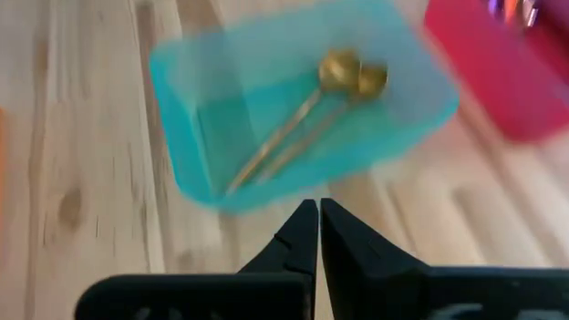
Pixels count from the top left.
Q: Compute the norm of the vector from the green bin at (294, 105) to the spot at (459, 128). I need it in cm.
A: 14.7 centimeters.
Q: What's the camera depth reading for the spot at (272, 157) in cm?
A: 24.7 centimeters.
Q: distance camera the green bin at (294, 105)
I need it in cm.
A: 26.8 centimeters.
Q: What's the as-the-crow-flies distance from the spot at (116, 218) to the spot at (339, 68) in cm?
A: 21.8 centimeters.
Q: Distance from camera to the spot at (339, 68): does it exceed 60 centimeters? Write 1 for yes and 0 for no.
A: 0
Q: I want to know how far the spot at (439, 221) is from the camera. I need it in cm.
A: 22.4 centimeters.
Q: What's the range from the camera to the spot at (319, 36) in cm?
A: 25.5 centimeters.
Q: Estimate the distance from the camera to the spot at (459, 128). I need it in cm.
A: 25.8 centimeters.
